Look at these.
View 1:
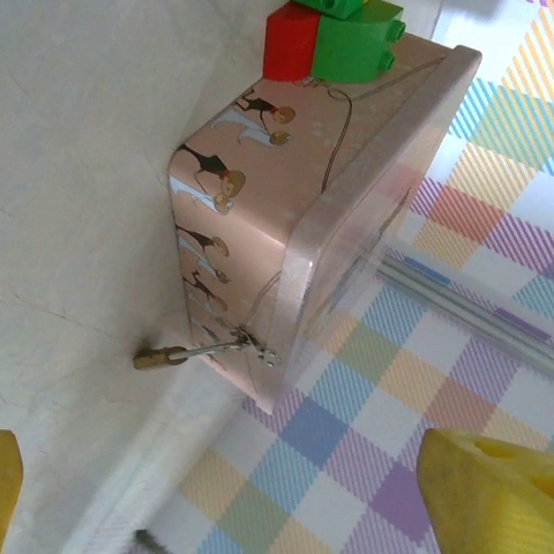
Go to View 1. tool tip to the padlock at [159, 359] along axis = 18 cm
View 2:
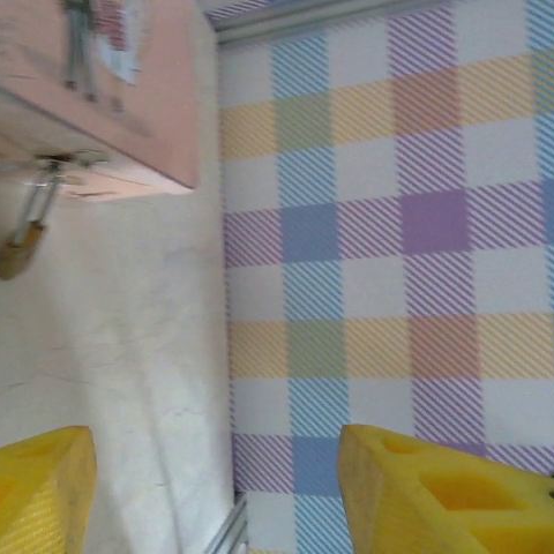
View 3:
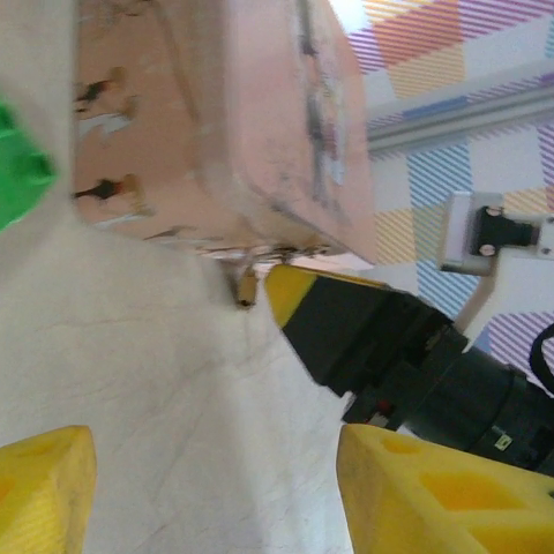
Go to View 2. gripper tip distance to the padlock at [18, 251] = 19 cm
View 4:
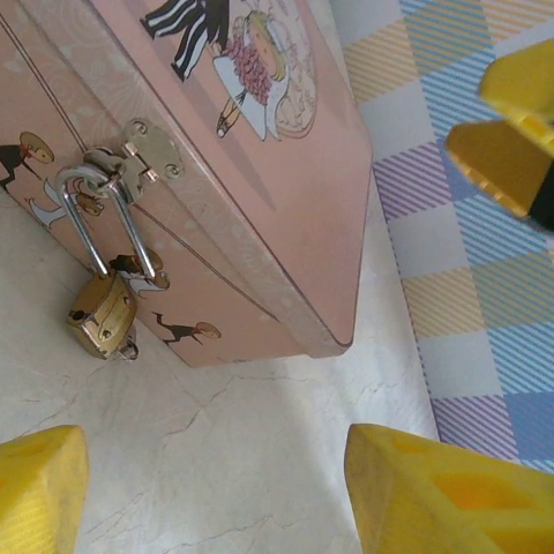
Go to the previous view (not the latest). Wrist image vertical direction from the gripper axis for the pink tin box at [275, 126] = up
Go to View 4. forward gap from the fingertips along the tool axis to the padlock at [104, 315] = 9 cm
